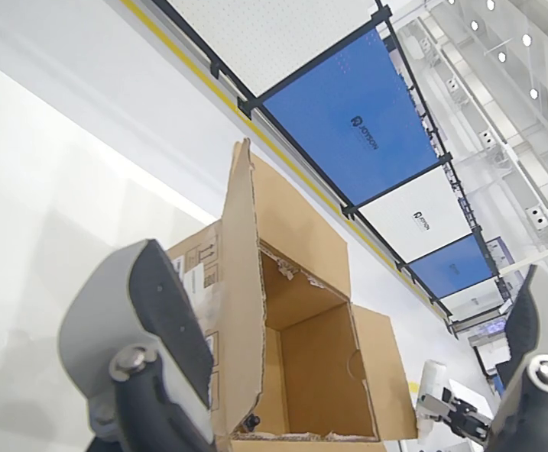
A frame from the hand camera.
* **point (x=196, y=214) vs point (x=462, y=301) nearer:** point (x=196, y=214)
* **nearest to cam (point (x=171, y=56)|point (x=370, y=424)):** point (x=370, y=424)
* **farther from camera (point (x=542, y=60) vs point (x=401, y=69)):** point (x=542, y=60)
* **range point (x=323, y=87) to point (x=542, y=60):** 5.29 m
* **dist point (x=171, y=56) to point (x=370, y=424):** 2.32 m
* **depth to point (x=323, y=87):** 2.71 m
